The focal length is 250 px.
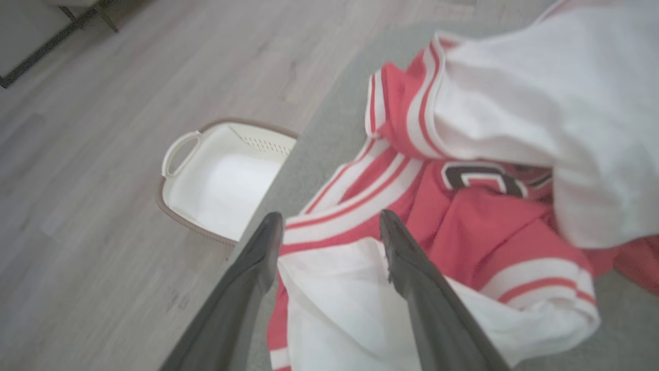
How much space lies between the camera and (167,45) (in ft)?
3.286

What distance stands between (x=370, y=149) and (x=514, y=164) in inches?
2.94

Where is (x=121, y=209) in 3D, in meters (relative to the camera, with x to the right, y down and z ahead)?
(-0.568, 0.037, 0.668)

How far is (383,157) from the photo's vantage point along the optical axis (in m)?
0.144

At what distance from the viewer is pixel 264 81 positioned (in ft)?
2.631

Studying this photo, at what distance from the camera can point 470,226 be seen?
0.104m

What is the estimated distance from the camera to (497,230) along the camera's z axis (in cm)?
9.9

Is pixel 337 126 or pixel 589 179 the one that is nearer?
pixel 589 179

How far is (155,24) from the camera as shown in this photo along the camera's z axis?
3.616 ft

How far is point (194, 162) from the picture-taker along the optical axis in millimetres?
528

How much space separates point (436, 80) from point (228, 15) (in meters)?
1.240

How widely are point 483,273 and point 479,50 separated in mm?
94

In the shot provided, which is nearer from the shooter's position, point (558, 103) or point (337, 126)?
point (558, 103)

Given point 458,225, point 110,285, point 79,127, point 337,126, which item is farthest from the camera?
point 79,127

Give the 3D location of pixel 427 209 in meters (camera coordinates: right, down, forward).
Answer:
(0.046, 0.006, 0.118)

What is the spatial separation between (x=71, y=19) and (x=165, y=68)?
913 millimetres

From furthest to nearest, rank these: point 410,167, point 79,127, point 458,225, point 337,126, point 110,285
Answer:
point 79,127
point 110,285
point 337,126
point 410,167
point 458,225

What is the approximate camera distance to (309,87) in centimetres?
75.3

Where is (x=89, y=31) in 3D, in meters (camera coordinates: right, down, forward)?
(-1.236, -0.851, 1.209)

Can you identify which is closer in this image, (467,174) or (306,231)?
(467,174)

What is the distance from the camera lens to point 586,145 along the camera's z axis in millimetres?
81

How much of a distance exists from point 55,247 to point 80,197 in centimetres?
15.0

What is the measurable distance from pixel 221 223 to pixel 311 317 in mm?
383
